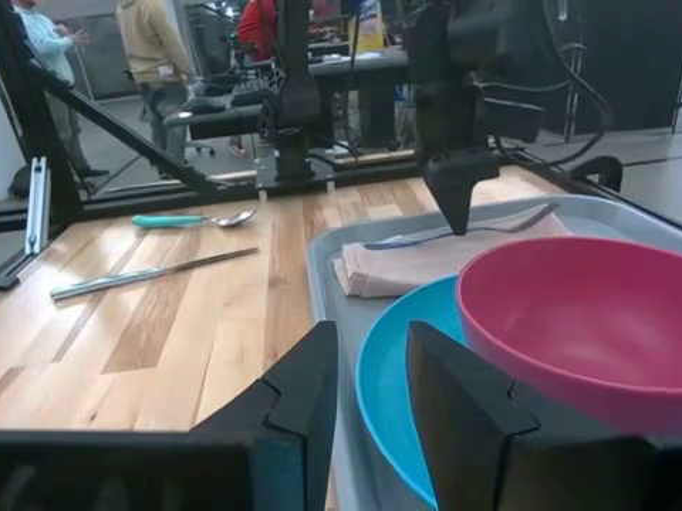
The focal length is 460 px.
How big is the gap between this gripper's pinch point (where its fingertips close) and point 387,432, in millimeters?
174

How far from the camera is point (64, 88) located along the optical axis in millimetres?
634

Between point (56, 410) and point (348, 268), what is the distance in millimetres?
267

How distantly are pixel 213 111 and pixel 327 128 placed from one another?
0.582m

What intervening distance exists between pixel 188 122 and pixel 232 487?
1.237 meters

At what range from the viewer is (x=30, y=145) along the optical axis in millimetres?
651

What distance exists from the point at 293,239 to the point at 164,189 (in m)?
0.311

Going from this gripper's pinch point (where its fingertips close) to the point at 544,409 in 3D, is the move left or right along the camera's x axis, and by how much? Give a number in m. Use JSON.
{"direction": "right", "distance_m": 0.022}

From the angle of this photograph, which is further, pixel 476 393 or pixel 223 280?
pixel 223 280

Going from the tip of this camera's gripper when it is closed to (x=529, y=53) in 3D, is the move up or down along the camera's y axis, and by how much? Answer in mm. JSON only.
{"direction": "up", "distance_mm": 172}

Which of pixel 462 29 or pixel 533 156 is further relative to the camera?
pixel 533 156

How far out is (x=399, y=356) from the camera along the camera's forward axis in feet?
1.056

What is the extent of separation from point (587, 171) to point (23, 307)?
0.722 metres

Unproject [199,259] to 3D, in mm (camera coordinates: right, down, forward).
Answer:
(-168, 4, 542)

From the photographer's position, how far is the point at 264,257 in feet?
1.746

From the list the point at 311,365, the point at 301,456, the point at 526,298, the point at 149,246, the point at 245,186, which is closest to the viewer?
the point at 301,456

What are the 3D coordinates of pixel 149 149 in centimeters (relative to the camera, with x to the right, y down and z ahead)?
(-28.6, -15.8, 68.0)

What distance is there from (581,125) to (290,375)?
422.2 centimetres

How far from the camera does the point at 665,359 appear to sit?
0.276 metres

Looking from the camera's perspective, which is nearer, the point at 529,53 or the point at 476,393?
the point at 476,393

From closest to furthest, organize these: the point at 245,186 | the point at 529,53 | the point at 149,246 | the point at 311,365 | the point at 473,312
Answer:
the point at 311,365 → the point at 473,312 → the point at 529,53 → the point at 149,246 → the point at 245,186

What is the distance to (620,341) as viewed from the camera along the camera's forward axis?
298 mm

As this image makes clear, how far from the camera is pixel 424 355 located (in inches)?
3.54

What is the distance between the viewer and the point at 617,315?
11.94 inches

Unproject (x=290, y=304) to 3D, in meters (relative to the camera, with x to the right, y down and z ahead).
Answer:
(-0.048, 0.046, 0.436)

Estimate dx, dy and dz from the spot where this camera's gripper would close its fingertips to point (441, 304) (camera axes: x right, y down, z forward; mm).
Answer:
(72, 19, 258)

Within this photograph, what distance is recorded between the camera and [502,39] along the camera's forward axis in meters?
0.352
